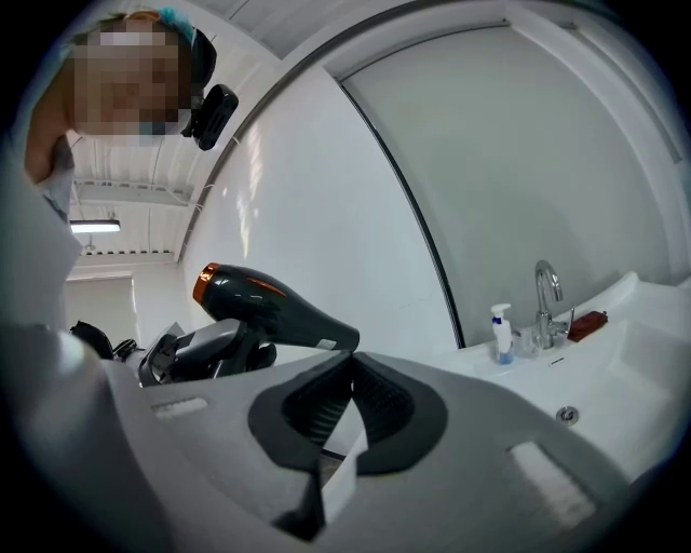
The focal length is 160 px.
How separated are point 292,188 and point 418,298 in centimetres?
79.1

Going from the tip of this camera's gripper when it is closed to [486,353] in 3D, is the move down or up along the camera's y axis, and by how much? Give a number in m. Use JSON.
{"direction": "down", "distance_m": 0.190}

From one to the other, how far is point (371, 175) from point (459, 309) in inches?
24.40

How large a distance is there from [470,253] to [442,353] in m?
0.384

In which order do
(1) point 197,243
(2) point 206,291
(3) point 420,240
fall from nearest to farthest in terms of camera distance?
1. (2) point 206,291
2. (3) point 420,240
3. (1) point 197,243

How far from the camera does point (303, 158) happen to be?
73.0cm

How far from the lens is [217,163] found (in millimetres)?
1272

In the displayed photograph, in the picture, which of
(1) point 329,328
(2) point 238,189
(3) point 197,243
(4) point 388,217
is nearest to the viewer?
(1) point 329,328

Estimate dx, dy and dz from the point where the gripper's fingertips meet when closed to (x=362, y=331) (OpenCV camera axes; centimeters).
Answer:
(6.5, 16.9, 50.2)

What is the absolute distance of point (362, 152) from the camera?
572 millimetres

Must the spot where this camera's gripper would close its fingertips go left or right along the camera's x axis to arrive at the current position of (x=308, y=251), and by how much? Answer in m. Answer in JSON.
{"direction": "left", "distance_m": 0.171}

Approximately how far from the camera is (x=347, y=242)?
0.625m

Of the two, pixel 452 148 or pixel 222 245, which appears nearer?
pixel 452 148

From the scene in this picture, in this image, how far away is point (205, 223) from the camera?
1602 millimetres

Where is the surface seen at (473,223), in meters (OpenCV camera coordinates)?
(0.486, -0.196, 0.520)

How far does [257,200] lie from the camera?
37.27 inches

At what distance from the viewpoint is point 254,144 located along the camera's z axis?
1.010 meters

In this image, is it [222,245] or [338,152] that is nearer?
[338,152]

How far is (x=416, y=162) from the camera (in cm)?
61.3

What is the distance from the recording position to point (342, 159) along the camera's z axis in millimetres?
618

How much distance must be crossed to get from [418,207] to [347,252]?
35.8cm

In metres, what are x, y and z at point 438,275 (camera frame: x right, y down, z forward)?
(0.296, 0.007, 0.486)

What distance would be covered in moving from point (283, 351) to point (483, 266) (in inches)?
42.39

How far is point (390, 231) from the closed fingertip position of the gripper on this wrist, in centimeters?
50.0

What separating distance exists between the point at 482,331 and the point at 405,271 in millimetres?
406

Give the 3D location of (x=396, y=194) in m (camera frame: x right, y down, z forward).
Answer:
(0.172, -0.274, 0.520)

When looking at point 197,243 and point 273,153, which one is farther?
point 197,243
